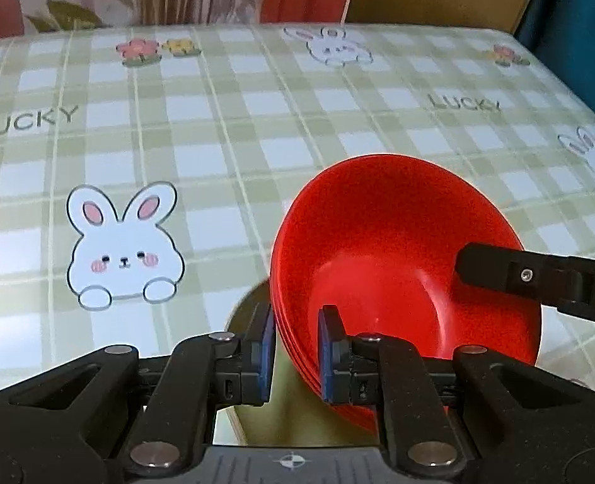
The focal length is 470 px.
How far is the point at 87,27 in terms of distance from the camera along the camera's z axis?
0.424 meters

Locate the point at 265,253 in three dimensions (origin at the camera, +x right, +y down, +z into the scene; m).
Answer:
(-0.018, 0.007, 0.269)

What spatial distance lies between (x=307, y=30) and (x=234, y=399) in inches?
17.09

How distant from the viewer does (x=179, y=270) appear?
251 millimetres

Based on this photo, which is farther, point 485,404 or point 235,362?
point 235,362

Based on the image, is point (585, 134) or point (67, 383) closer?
point (67, 383)

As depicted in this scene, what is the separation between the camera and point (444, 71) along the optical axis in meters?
0.444

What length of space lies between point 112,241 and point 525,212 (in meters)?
0.294

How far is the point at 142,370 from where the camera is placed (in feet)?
0.298

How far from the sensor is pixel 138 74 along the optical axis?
350mm

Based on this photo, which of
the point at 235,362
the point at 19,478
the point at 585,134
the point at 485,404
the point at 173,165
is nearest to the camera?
the point at 19,478

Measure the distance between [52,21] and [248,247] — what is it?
35.0 cm

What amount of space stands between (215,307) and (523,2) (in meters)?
0.606

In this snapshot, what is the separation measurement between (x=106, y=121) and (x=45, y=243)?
0.112m

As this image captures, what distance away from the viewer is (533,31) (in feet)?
1.912

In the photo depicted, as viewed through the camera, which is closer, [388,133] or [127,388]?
[127,388]

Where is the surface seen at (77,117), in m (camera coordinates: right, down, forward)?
(-0.162, -0.089, 0.307)

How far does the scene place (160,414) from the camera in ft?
0.229

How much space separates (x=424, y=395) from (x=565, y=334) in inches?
10.16

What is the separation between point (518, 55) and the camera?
517mm

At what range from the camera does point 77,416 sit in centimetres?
6.6

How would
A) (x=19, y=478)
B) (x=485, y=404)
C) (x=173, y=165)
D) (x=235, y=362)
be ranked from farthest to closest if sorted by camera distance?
1. (x=173, y=165)
2. (x=235, y=362)
3. (x=485, y=404)
4. (x=19, y=478)

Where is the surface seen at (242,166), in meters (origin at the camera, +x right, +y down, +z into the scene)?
(-0.036, -0.050, 0.307)
